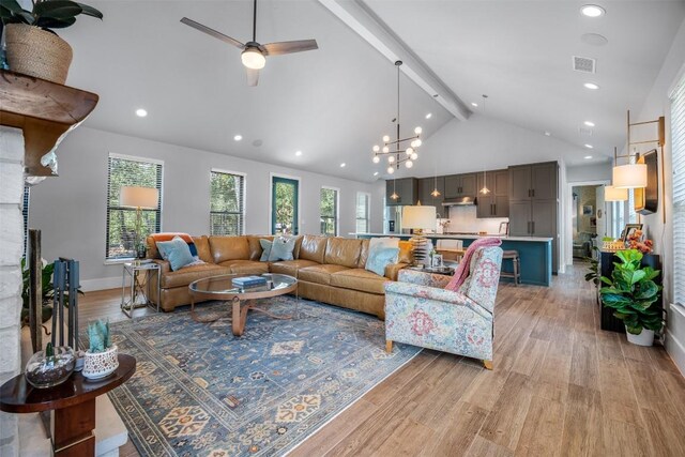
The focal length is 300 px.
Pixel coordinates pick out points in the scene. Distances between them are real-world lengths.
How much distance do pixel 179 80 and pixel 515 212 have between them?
25.0 ft

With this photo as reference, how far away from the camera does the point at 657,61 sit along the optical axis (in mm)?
2779

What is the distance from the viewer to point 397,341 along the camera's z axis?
2732 millimetres

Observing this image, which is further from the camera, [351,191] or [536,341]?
[351,191]

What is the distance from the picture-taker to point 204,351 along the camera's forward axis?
268 cm

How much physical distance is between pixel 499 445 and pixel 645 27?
3.20 m

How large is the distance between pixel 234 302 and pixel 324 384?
1.30m

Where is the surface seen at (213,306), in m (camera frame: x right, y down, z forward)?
(-1.74, 1.06, 4.11)

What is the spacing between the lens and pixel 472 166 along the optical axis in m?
8.56

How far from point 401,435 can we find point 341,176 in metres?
8.19

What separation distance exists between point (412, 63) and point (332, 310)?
162 inches

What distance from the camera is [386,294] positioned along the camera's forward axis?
2.71 meters

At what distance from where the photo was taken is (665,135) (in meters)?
2.80

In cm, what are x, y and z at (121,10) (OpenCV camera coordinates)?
(-246, -243, 339)

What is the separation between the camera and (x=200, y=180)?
246 inches

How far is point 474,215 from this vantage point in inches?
339

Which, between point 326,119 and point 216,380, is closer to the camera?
point 216,380

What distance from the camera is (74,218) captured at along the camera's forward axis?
4.85m

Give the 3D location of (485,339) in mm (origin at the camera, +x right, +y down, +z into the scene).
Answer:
(1117, 870, 2379)

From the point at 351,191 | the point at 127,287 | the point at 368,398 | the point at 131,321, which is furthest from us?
the point at 351,191

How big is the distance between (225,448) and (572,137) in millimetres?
7874

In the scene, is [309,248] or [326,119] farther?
[326,119]

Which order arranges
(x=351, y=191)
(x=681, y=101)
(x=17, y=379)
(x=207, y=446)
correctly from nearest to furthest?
(x=17, y=379)
(x=207, y=446)
(x=681, y=101)
(x=351, y=191)
